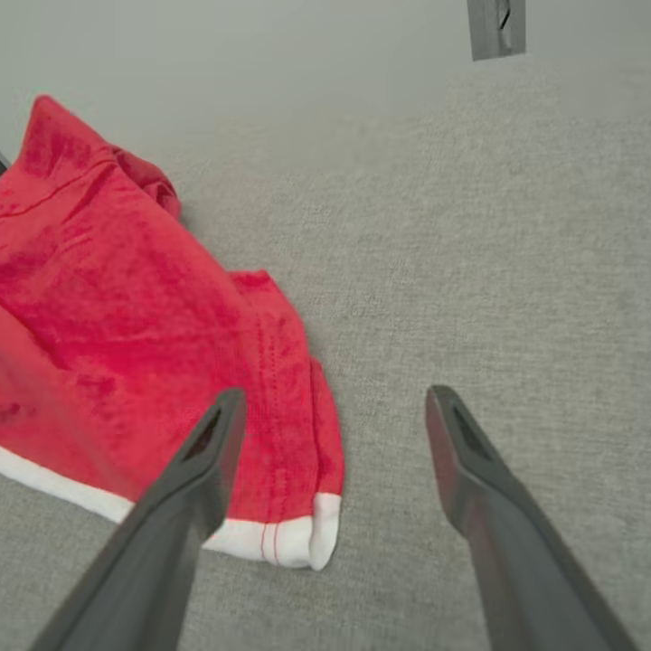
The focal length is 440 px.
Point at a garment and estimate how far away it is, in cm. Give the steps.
Location: (26, 315)
Opposite edges: (18, 480), (182, 226)
Apparent size = sqrt((182 - 18)^2 + (480 - 226)^2) = 302 px
Actual size: about 13.4 cm
Distance from the camera = focal length * actual size / apparent size = 440 * 13.4 / 302 = 19.5 cm
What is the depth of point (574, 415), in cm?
13.0
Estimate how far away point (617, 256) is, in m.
0.157
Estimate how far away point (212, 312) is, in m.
0.171
